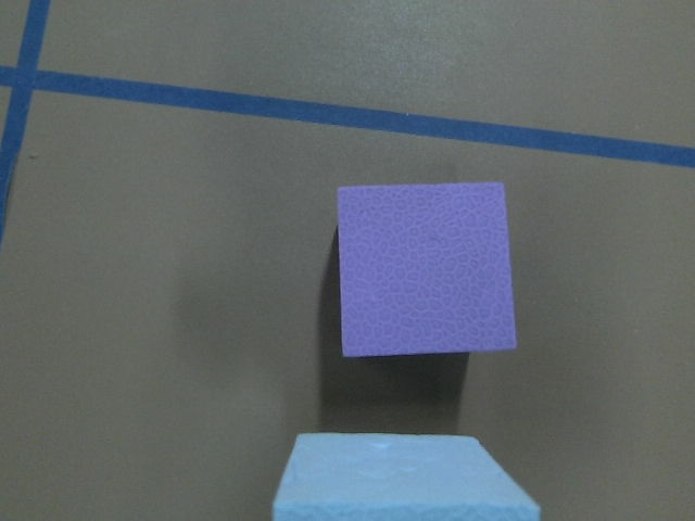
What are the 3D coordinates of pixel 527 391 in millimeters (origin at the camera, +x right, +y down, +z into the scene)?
(84, 62, 234)

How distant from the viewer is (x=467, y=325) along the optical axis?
0.175 metres

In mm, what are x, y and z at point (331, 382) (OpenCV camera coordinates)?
(-7, 57, 231)

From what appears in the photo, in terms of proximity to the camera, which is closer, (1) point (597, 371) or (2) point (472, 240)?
(2) point (472, 240)

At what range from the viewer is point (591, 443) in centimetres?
23.2

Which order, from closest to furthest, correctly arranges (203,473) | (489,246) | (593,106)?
(489,246)
(203,473)
(593,106)

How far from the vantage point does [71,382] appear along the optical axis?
0.748 ft

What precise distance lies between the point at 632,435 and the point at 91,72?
0.311 m

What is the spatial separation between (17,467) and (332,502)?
0.188 metres

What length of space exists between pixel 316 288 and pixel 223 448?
8.4 cm

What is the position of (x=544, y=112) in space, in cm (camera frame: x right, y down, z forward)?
(9.8, -7.3, 24.8)

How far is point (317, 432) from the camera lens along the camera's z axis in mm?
229

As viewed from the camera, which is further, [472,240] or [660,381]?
[660,381]

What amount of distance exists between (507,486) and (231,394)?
0.143 metres

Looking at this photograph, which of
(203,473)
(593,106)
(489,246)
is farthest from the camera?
(593,106)

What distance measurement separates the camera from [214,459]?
226 mm

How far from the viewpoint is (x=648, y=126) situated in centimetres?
24.9

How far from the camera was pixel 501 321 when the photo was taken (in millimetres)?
175

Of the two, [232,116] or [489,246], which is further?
[232,116]

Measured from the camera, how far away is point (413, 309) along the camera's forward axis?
0.176m

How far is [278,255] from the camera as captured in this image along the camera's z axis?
0.237 metres

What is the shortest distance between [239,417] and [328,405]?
0.134 ft

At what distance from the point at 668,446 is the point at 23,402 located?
298mm
